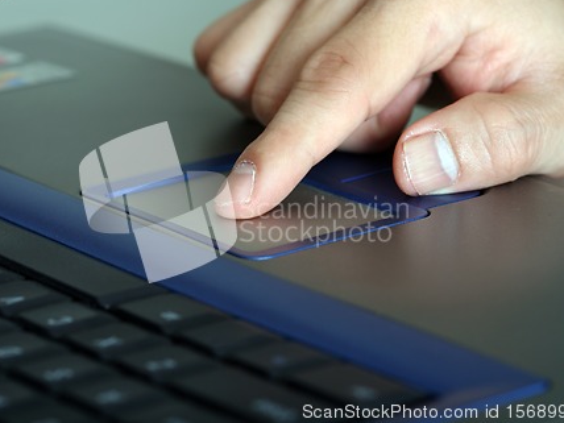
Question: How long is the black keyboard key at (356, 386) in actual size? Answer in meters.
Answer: roughly 0.019 meters

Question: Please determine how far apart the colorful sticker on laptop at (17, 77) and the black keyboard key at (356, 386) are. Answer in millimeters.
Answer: roughly 183 millimeters

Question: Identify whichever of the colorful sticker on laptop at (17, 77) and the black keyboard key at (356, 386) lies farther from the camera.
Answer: the colorful sticker on laptop

